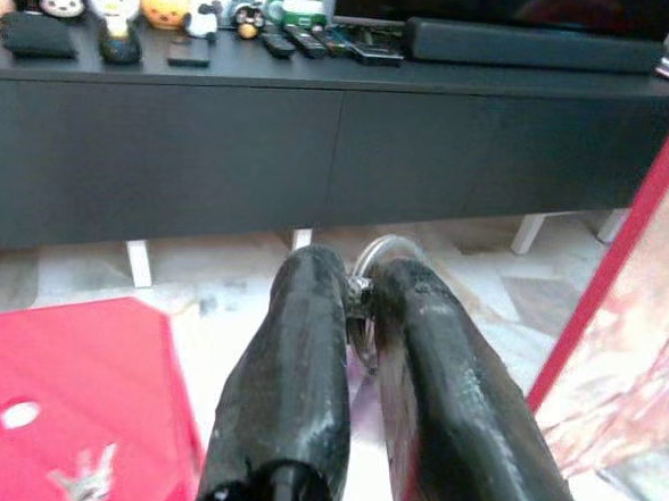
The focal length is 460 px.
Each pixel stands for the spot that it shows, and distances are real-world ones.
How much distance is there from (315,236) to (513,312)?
60.9 cm

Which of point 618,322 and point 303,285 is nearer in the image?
point 303,285

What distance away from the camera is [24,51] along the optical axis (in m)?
0.745

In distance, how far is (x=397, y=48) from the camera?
41.54 inches

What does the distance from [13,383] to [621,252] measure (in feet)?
1.815

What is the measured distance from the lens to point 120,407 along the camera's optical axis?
0.407 meters

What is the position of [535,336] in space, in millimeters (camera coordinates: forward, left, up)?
(1208, -524, -226)

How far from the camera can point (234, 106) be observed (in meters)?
0.839

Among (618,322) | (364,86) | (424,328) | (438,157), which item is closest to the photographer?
(424,328)

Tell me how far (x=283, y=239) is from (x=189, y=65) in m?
0.669

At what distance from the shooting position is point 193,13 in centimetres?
93.7

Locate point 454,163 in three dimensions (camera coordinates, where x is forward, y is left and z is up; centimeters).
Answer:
(107.6, -27.9, 20.4)

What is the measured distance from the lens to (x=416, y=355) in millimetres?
64

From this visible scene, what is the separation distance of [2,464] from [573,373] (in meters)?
0.516

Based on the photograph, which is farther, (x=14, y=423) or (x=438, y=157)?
(x=438, y=157)

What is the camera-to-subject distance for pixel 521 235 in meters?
1.469

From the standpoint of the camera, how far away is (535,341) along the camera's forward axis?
3.925ft
